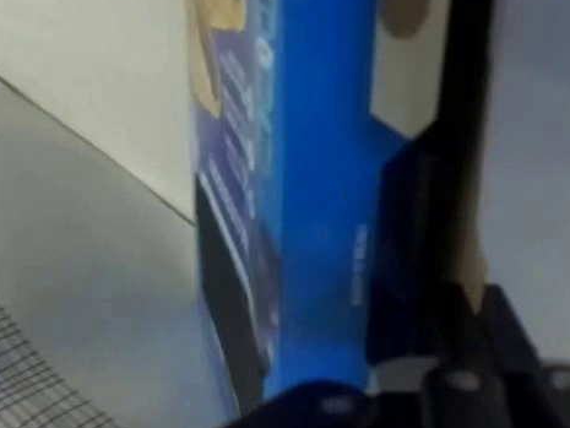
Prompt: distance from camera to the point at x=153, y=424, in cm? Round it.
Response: 27 centimeters

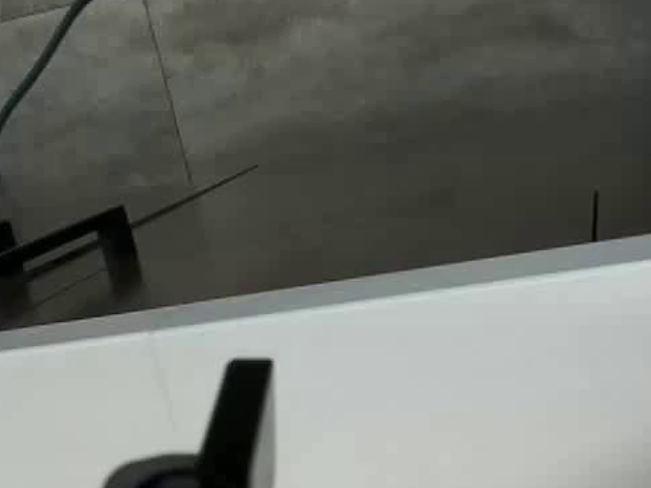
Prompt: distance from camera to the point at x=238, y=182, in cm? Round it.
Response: 133 centimeters

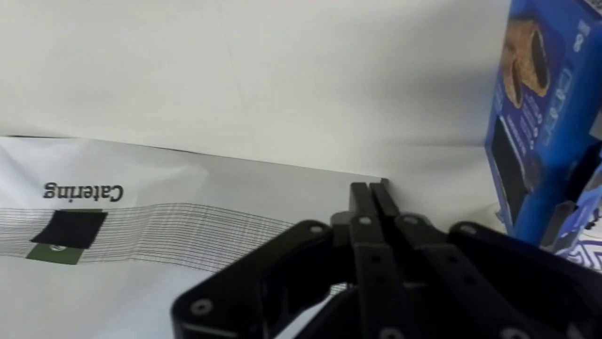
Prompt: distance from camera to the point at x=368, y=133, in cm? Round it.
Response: 40 centimeters

